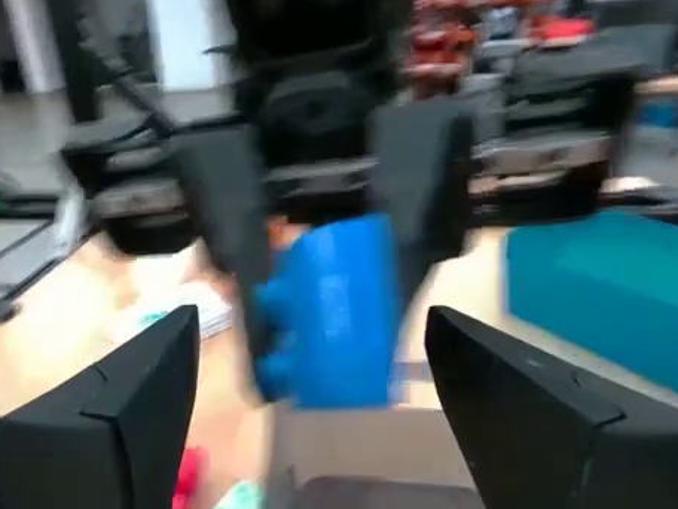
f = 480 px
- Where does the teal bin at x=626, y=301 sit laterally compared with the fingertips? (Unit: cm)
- right 23 centimeters
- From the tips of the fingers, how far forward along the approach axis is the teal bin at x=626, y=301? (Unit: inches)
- 8 inches
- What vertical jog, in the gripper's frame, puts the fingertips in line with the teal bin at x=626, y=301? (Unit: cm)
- down 10 centimeters
